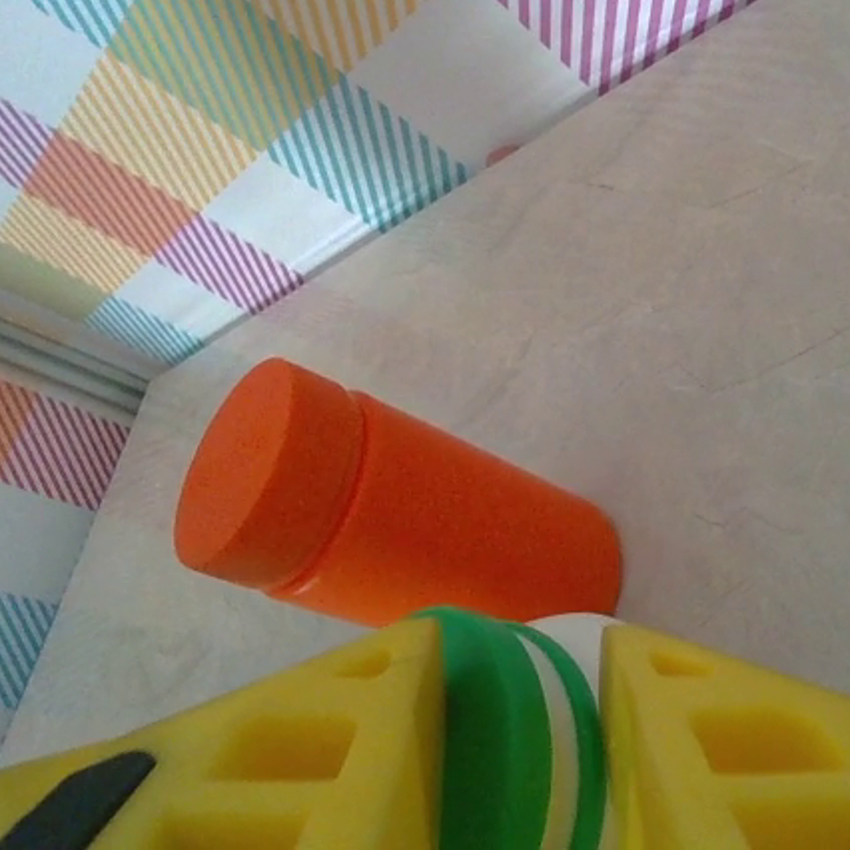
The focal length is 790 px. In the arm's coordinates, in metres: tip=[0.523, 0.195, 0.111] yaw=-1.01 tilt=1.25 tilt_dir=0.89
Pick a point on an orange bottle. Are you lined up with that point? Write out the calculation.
Orange bottle: at (404, 511)
Where the gripper would land if it went straight down: (526, 669)
Gap right in the image ≈ -0.062 m
Gap up in the image ≈ 0.053 m
Image right, in the arm's axes = (cos(yaw), sin(yaw)) = (cos(-1.01), sin(-1.01)) = (0.532, -0.847)
Image up, in the arm's axes = (-sin(yaw), cos(yaw)) = (0.847, 0.532)
Move = gap right × image right + gap up × image up = -0.062 × (0.532, -0.847) + 0.053 × (0.847, 0.532) = (0.012, 0.081) m
New position = tip + move = (0.523, 0.195) + (0.012, 0.081) = (0.535, 0.276) m
Length of the move = √(0.012² + 0.081²) = 0.082 m
Lined up (within 0.02 m)? 0.082 ≥ 0.02, so no
